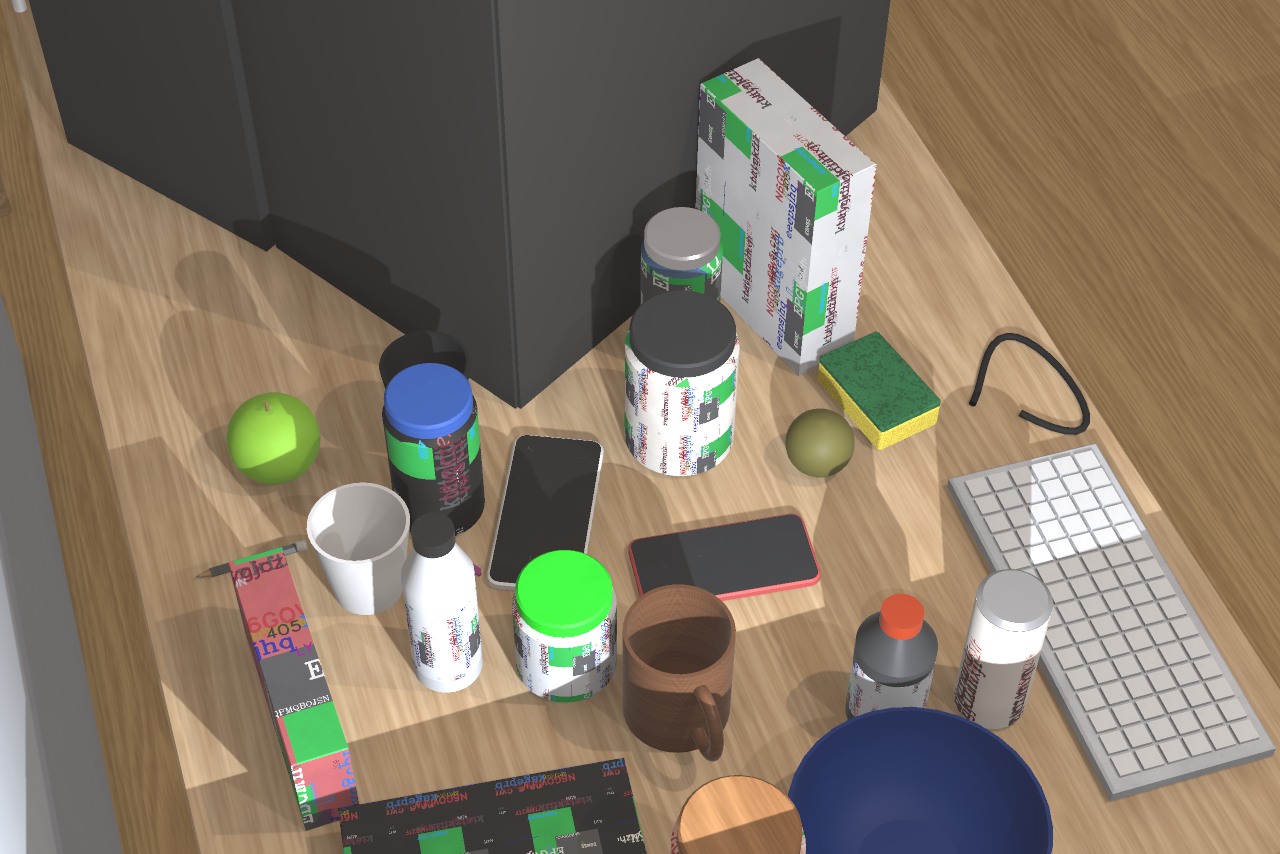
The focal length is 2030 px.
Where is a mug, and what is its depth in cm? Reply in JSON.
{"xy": [678, 646], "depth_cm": 150.6}
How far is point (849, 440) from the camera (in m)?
1.613
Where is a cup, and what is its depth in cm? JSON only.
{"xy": [361, 536], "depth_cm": 156.4}
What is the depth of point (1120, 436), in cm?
264.9
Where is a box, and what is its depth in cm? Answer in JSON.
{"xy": [294, 687], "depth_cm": 140.4}
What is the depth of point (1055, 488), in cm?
161.5
